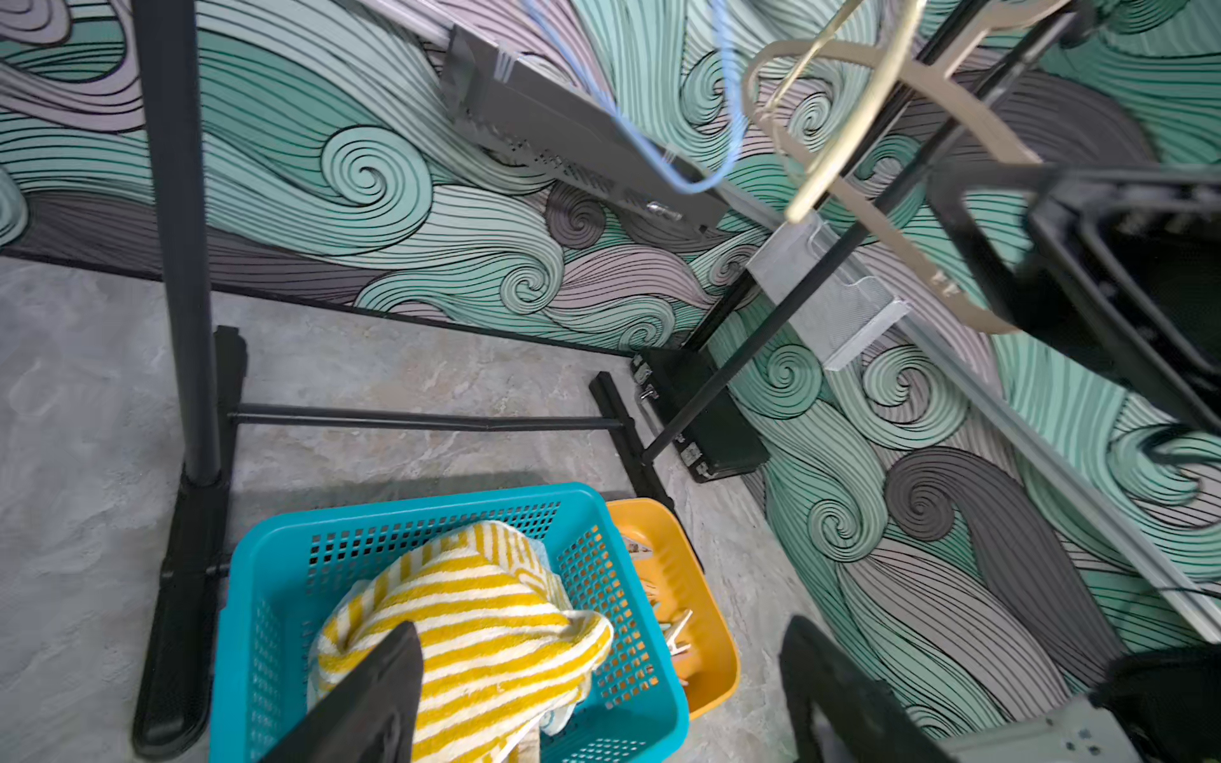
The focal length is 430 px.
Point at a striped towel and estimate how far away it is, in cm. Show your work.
Pixel: (515, 653)
Edges: (375, 578), (525, 730)
Size in pixels = √((525 − 375)² + (730 − 578)²) = 214 px
Actual size ≈ 15.6 cm
Distance from the camera = focal length × actual size / size in pixels = 430 × 15.6 / 214 = 31.3 cm
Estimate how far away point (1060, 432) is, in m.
0.602
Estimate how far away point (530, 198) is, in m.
0.681
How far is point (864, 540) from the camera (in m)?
0.788
